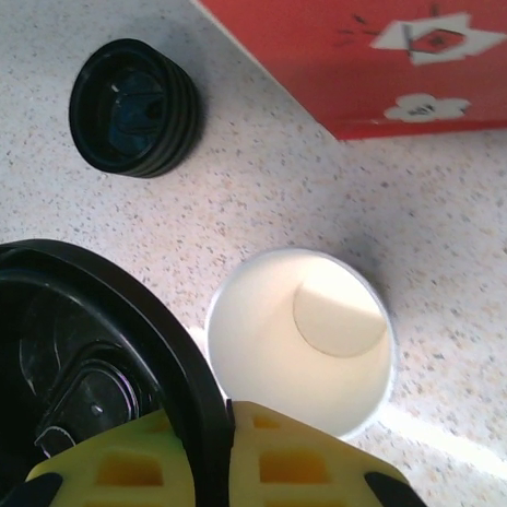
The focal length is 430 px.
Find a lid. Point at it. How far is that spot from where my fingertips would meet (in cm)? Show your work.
Where the fingertips would meet: at (211, 425), depth ≈ 9.3 cm
Lid: at (133, 101), depth ≈ 30.9 cm
Forward = object depth - fingertip depth = 30.9 - 9.3 = 21.6 cm
Right of the fingertips ≈ -5.3 cm
Down from the fingertips ≈ -15.4 cm
Total distance = √(forward² + right² + down²) = √(21.6² + (-5.3)² + (-15.4)²) = 27.1 cm
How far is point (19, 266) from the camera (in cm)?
8.6
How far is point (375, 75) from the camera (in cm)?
16.9
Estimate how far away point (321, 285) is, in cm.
29.0
